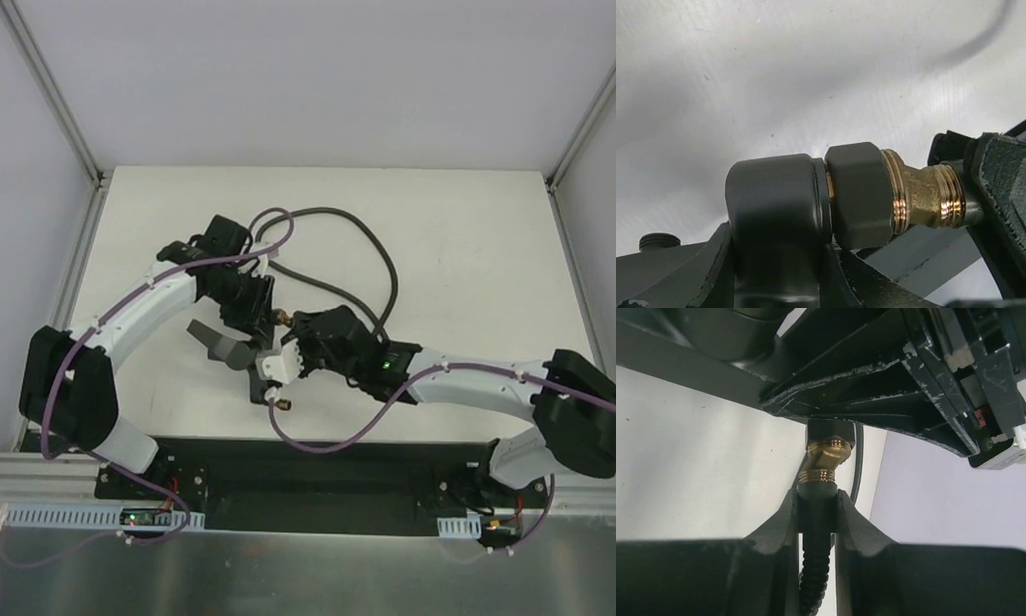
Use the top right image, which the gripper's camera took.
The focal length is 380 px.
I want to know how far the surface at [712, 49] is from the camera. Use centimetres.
approximately 20.9 cm
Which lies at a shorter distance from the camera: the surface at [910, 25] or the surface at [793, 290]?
the surface at [793, 290]
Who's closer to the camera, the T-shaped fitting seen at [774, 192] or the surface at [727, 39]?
the T-shaped fitting seen at [774, 192]
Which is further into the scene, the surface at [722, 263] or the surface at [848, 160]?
the surface at [848, 160]
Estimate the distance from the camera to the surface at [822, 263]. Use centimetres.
approximately 12.3 cm
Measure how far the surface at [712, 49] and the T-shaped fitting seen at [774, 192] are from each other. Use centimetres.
approximately 12.3 cm
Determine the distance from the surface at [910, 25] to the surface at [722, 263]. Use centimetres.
approximately 22.5 cm
